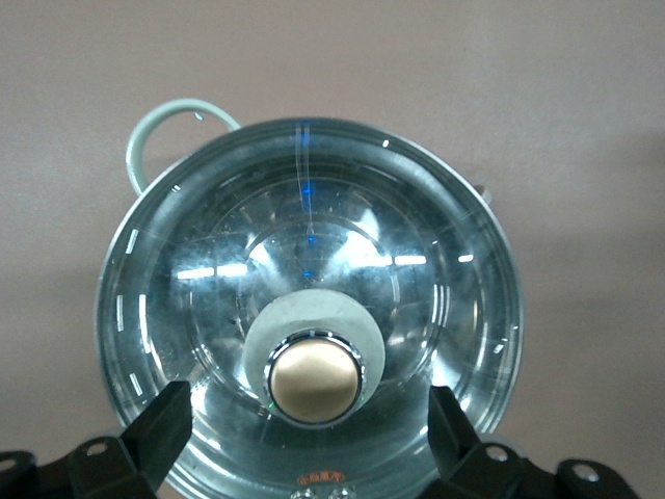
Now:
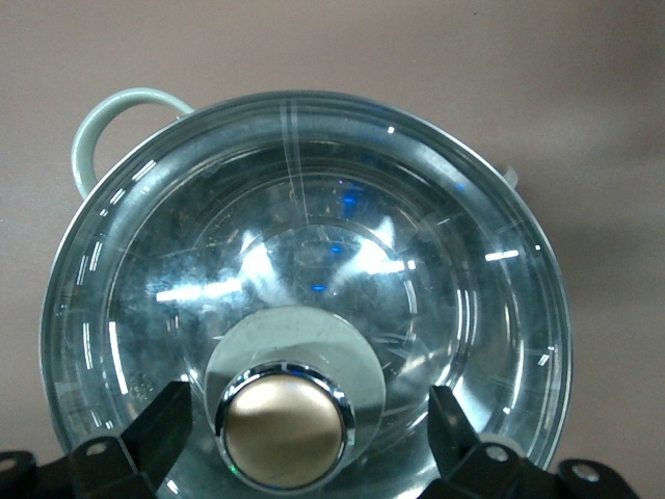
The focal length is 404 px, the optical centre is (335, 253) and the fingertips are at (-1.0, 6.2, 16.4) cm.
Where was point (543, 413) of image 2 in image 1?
[494, 392]
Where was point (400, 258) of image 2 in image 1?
[388, 253]
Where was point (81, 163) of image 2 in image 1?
[134, 159]
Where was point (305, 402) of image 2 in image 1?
[332, 359]
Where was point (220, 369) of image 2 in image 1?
[261, 334]
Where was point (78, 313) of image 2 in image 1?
[123, 287]
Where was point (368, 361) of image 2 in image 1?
[374, 334]
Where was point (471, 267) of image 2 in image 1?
[446, 264]
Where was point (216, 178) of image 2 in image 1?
[237, 180]
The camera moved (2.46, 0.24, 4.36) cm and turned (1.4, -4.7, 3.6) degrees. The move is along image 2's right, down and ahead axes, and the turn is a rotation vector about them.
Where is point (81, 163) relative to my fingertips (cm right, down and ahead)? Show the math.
Same point in image 1: (134, 159)
Lens distortion: small
Without the rotation = (134, 159) rotated by (-1.4, 4.7, -3.6) degrees = (170, 184)
Parallax in x = 170 - 81 = 89 px
Pixels from centre = 170 - 335 = -165 px
Depth = (focal length * move right - pixels from centre * move ahead) / parallax = (404 * 2.46 - (-165) * 4.36) / 89 = (993.84 - (-719.4)) / 89 = 1713.24 / 89 = 19.2 cm
Right of the camera = (x - centre x) * depth / focal length = (81 - 335) * 19.2 / 404 = -12.1 cm
Down from the camera = (y - centre y) * depth / focal length = (163 - 253) * 19.2 / 404 = -4.3 cm
Offset = (right, down, depth) - fingertips = (-12.1, -4.3, 19.2) - (-1.0, 6.2, 16.4) = (-11.1, -10.5, 2.8) cm
Between the fingers? no
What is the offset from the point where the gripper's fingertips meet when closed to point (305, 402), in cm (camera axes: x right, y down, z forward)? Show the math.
Same point in image 1: (332, 359)
Lens distortion: small
Without the rotation = (332, 359) rotated by (-1.4, 4.7, -3.6) degrees = (372, 369)
Parallax in x = 372 - 305 = 67 px
Pixels from centre = 372 - 335 = 37 px
Depth = (focal length * move right - pixels from centre * move ahead) / parallax = (404 * 2.46 - 37 * 4.36) / 67 = (993.84 - 161.32) / 67 = 832.52 / 67 = 12.4 cm
Right of the camera = (x - centre x) * depth / focal length = (305 - 335) * 12.4 / 404 = -0.9 cm
Down from the camera = (y - centre y) * depth / focal length = (402 - 253) * 12.4 / 404 = 4.6 cm
Offset = (right, down, depth) - fingertips = (-0.9, 4.6, 12.4) - (-1.0, 6.2, 16.4) = (0.1, -1.6, -4.0) cm
Between the fingers? no
